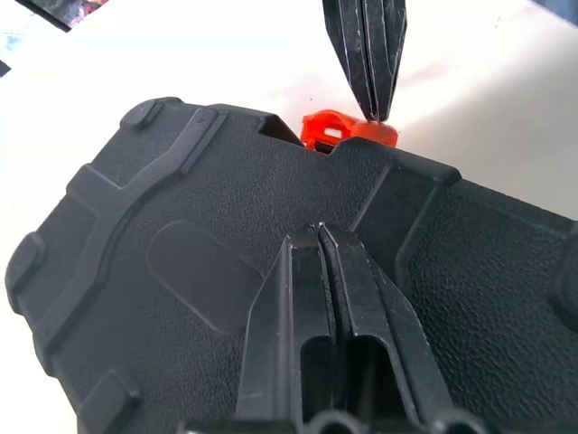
What's nearer the camera in this picture, the surface at (442, 165) or the surface at (99, 261)? Answer in JSON. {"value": "surface at (442, 165)"}
What's nearer the camera in this picture, the surface at (181, 354) or the surface at (120, 241)? Answer in JSON. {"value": "surface at (181, 354)"}
What's nearer the camera in this picture, the surface at (106, 354) or the surface at (283, 128)? Answer in JSON. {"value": "surface at (106, 354)"}
How far is the surface at (120, 241) from the surface at (99, 261)? Report lengths in inches. Answer in JSON. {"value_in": 0.4}
Depth estimate for the surface at (238, 280), please. Report lengths in inches. Answer in JSON. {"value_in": 4.4}
